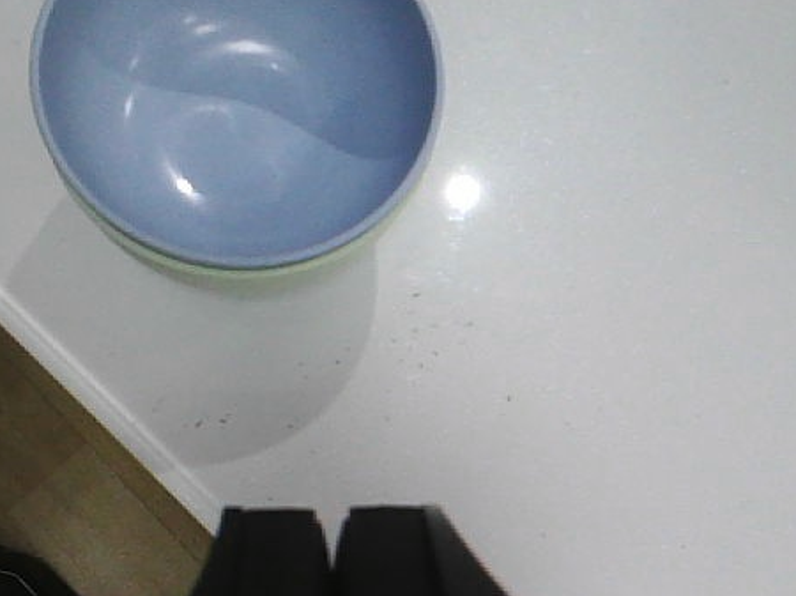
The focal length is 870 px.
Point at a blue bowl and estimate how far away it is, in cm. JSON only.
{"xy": [237, 85], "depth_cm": 34.9}
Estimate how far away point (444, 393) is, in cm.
33.0
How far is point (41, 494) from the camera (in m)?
1.039
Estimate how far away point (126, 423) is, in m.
0.320
